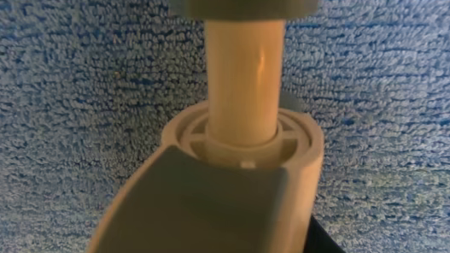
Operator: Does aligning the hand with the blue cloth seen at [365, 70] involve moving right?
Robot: Yes
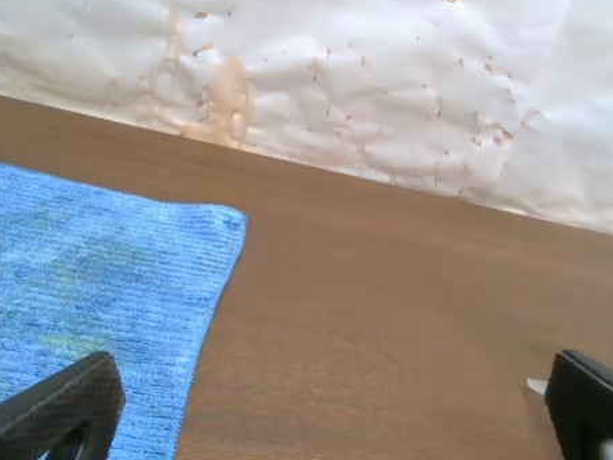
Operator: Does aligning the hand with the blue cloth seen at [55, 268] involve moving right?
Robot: No
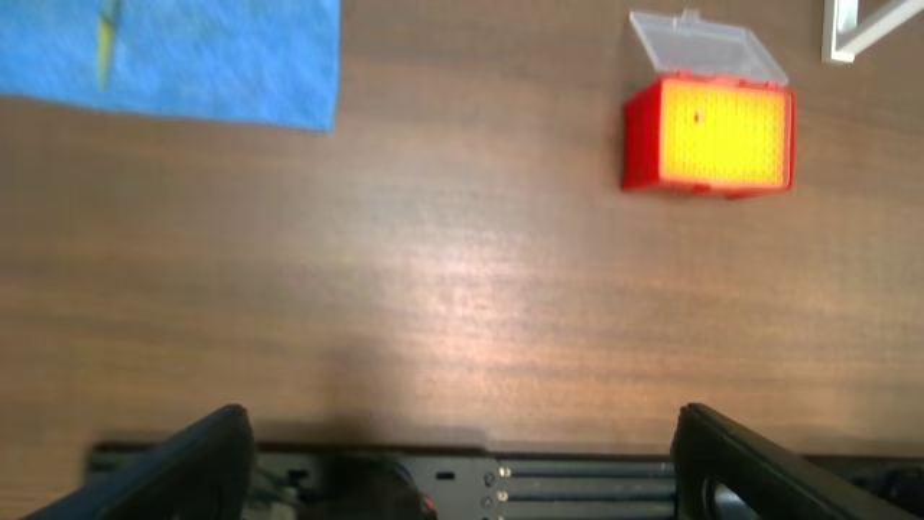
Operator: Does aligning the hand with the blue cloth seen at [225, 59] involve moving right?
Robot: No
